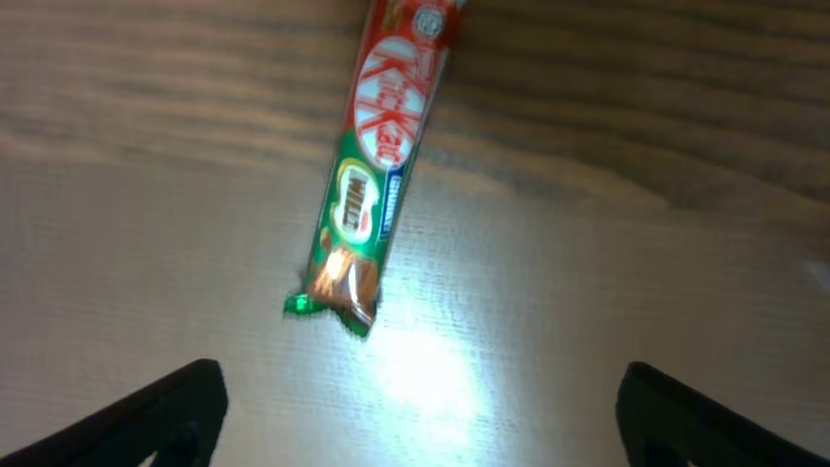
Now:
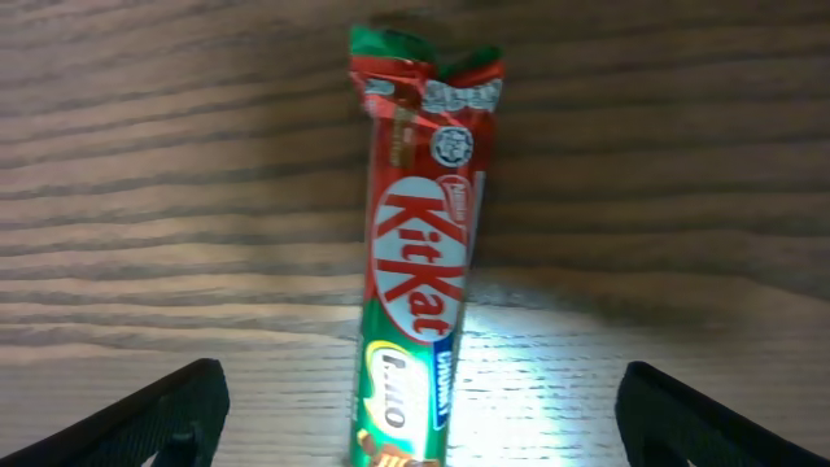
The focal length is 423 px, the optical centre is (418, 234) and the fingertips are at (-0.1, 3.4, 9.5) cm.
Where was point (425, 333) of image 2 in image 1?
[385, 159]
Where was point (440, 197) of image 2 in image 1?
[414, 56]
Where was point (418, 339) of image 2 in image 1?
[379, 162]
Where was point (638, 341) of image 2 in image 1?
[535, 208]
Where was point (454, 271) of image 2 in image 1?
[415, 116]
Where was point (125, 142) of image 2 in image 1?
out of view
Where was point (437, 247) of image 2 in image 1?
[406, 93]
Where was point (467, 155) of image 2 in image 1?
[439, 29]
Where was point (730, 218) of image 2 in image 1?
[612, 126]
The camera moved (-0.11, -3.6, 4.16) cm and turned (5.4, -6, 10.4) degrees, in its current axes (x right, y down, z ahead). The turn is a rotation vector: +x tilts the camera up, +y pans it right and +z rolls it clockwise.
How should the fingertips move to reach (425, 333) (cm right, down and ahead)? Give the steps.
Same point in image 1: (385, 159)
Lens distortion: small
Without the rotation = (385, 159) rotated by (-5.4, 6, -10.4) degrees = (420, 203)
Parallax in y = 203 - 333 = -130 px
Pixels from centre = 203 - 234 = -31 px
Depth = (focal length * move down - pixels from centre * move ahead) / parallax = (423 * (-3.6) - (-31) * 4.16) / (-130) = (-1522.8 - (-128.96)) / (-130) = -1393.84 / (-130) = 10.7 cm
Right of the camera = (x - centre x) * depth / focal length = (425 - 418) * 10.7 / 423 = 0.2 cm
Down from the camera = (y - centre y) * depth / focal length = (333 - 234) * 10.7 / 423 = 2.5 cm
From the fingertips = (right, down, depth) - fingertips = (0.2, 2.5, 10.7) - (-0.1, 3.4, 9.5) = (0.3, -0.9, 1.2) cm
Would closing now pinch that exact spot? maybe
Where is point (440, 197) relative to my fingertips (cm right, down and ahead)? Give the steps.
Same point in image 1: (414, 56)
Lens distortion: small
Without the rotation = (414, 56) rotated by (-5.4, 6, -10.4) degrees = (430, 101)
Parallax in y = 101 - 197 = -96 px
Pixels from centre = 101 - 234 = -133 px
Depth = (focal length * move down - pixels from centre * move ahead) / parallax = (423 * (-3.6) - (-133) * 4.16) / (-96) = (-1522.8 - (-553.28)) / (-96) = -969.52 / (-96) = 10.1 cm
Right of the camera = (x - centre x) * depth / focal length = (440 - 418) * 10.1 / 423 = 0.5 cm
Down from the camera = (y - centre y) * depth / focal length = (197 - 234) * 10.1 / 423 = -0.9 cm
From the fingertips = (right, down, depth) - fingertips = (0.5, -0.9, 10.1) - (-0.1, 3.4, 9.5) = (0.6, -4.3, 0.6) cm
Would closing now pinch that exact spot? no
